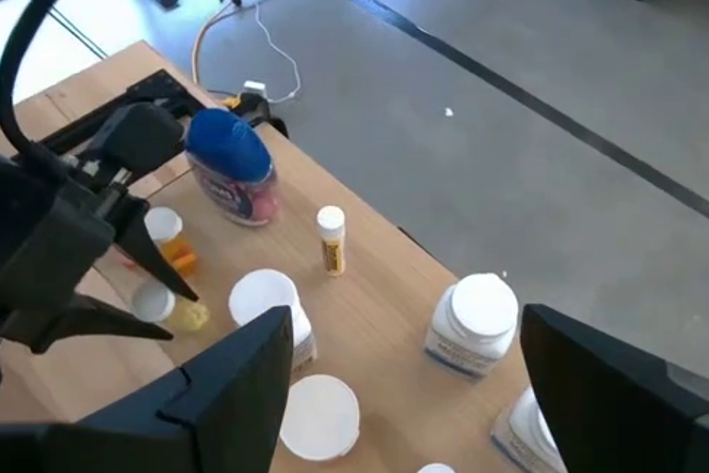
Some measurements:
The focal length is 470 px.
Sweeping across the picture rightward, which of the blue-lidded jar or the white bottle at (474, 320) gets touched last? the white bottle
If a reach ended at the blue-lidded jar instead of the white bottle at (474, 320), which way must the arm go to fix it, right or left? right
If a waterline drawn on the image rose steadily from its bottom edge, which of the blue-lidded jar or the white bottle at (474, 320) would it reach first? the white bottle
